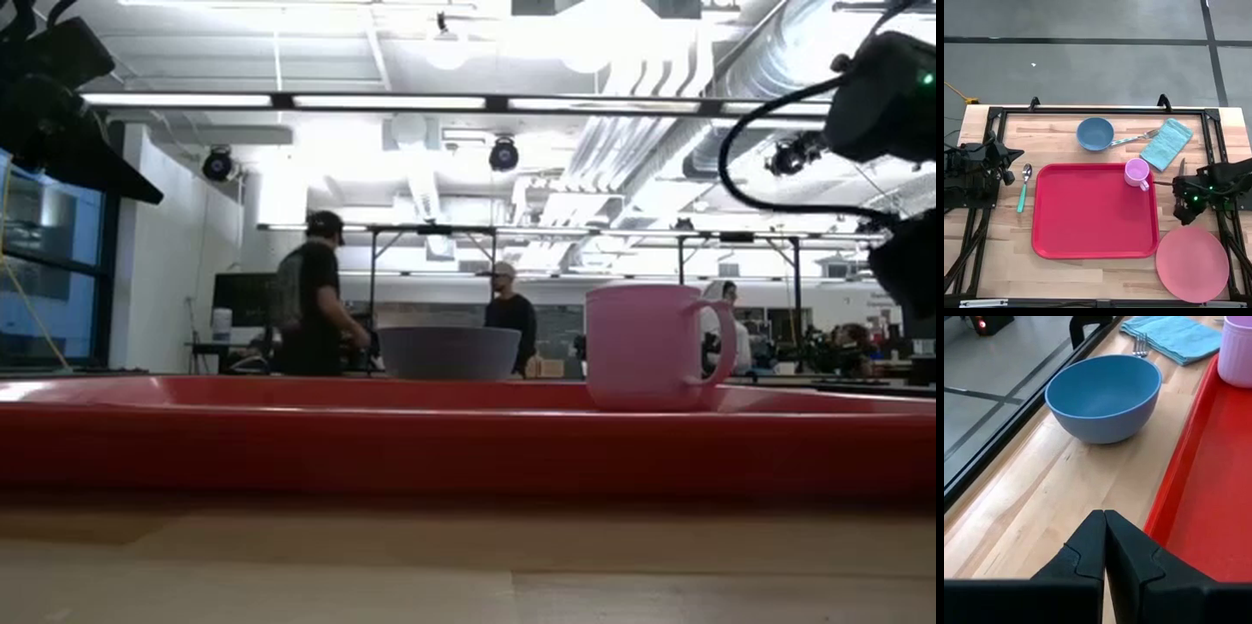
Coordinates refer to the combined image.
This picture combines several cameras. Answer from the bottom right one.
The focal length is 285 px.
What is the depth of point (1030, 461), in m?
0.404
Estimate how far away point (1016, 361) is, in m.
2.866
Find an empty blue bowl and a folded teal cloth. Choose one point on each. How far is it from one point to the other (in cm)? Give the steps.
Empty blue bowl: at (1103, 397), depth ≈ 43.7 cm
Folded teal cloth: at (1173, 333), depth ≈ 57.1 cm
Gap across the image ≈ 22.6 cm
Depth gap = 57.1 − 43.7 = 13.4 cm
Straight-line distance = √(gap across the image² + depth gap²) = √(22.6² + 13.4²) = 26.3 cm
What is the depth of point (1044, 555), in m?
0.302
